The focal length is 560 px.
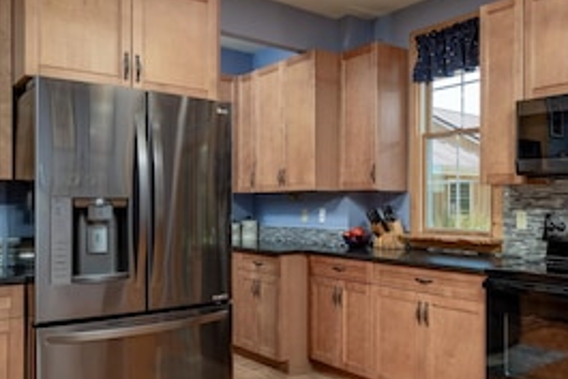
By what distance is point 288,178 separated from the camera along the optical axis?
4.65 meters

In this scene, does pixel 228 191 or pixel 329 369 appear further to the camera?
pixel 329 369

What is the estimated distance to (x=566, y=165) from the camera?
105 inches

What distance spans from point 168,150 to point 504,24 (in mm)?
1974

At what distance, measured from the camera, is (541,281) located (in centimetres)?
245

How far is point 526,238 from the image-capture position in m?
3.29

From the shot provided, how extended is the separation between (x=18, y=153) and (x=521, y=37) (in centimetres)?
270

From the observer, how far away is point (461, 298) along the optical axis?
9.69 ft

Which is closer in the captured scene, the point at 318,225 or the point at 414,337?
the point at 414,337

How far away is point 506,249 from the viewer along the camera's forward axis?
3424 millimetres

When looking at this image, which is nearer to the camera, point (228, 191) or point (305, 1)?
point (228, 191)

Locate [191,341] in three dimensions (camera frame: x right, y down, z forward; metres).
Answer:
(-0.43, 0.79, 3.03)

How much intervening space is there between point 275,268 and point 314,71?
5.05 feet

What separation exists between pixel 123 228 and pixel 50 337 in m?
0.56

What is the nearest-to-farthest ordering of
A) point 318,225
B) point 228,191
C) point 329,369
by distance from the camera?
1. point 228,191
2. point 329,369
3. point 318,225

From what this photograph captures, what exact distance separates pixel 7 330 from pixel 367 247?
7.72ft

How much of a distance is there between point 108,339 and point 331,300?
5.28ft

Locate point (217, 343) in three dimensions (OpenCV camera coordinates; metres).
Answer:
(-0.32, 0.83, 3.11)

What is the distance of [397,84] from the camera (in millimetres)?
4265

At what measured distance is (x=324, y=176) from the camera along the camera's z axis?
444 cm

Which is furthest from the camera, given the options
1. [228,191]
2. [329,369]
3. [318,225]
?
[318,225]

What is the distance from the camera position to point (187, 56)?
10.8 ft

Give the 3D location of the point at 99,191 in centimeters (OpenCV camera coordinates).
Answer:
(-81, 2, 282)
